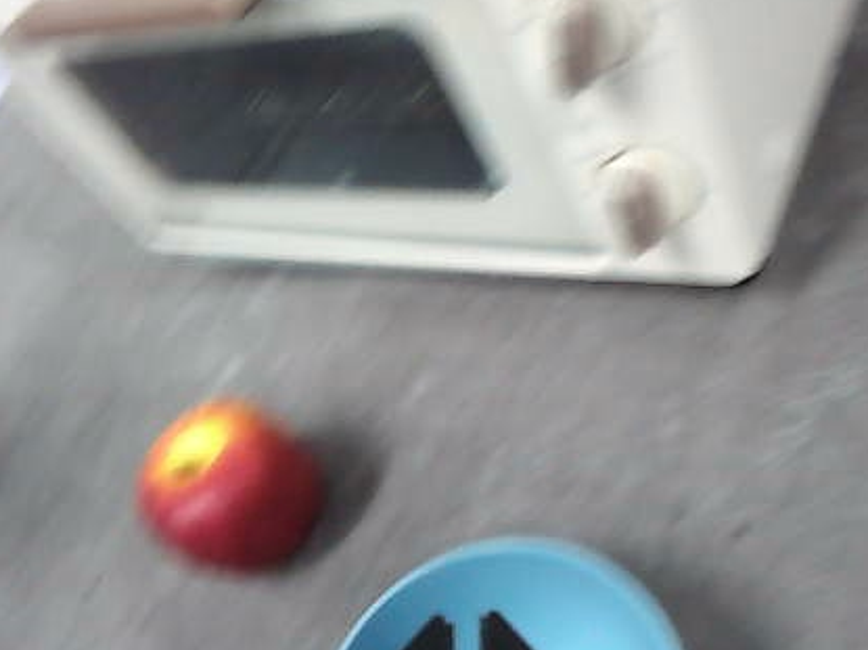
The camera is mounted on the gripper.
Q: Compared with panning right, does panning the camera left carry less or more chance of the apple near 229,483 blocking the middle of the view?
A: more
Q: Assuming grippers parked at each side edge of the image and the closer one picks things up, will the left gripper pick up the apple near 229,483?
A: yes
